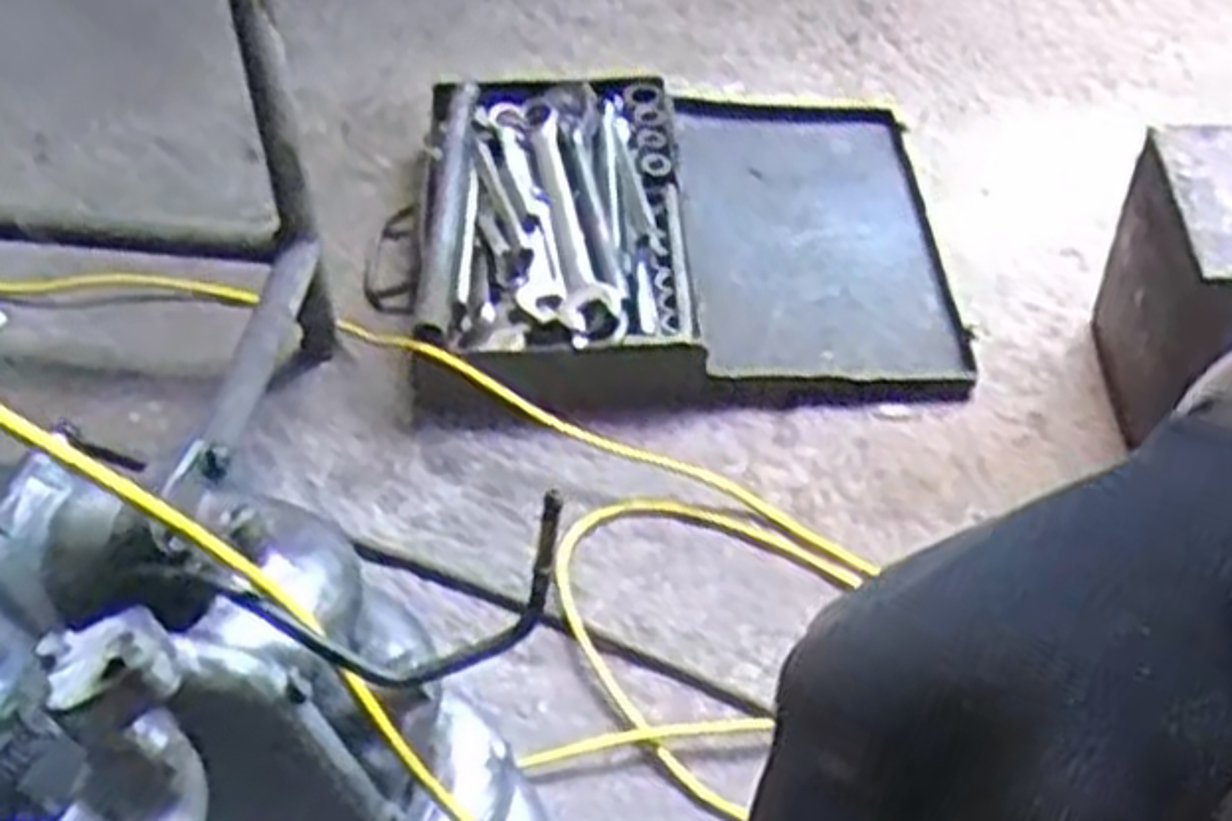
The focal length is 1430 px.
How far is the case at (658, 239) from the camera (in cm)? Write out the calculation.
Edge pixels: (414, 253), (941, 256)
Real size ≈ 40.9 cm
Size in pixels = sqrt((941 - 414)^2 + (256 - 253)^2) = 527 px
Distance = focal length * real size / size in pixels = 1430 * 40.9 / 527 = 111.0 cm
